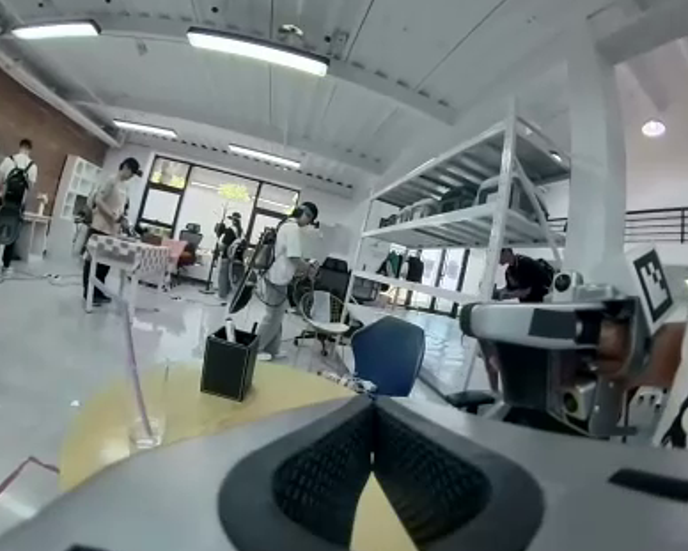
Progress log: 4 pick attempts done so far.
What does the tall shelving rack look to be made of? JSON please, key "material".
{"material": "white painted metal"}
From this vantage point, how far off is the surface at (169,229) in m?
5.07 meters.
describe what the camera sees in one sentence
A wide-angle view of a bright workshop-like room with several people standing around, a white shelving rack, chairs, and a yellow table in front of the gripper.
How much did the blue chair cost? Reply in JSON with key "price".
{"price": "can't tell from the photo"}
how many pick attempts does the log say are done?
The log says 4 pick attempts are done.
